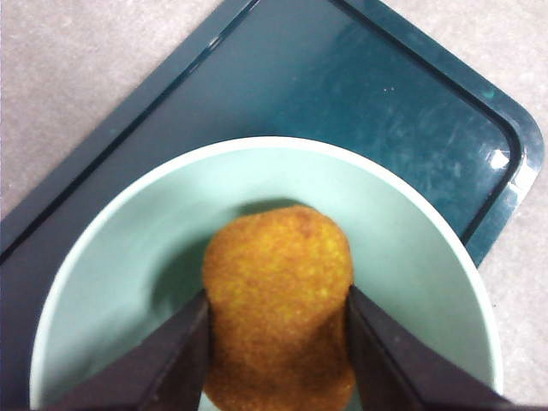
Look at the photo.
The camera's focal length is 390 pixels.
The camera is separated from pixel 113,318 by 12.4 cm.
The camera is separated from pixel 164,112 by 17.5 cm.
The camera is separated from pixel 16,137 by 16.8 cm.
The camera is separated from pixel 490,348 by 10.4 cm.
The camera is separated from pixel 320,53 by 18.7 cm.
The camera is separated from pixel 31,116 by 17.1 cm.
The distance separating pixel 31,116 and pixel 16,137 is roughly 1.1 cm.
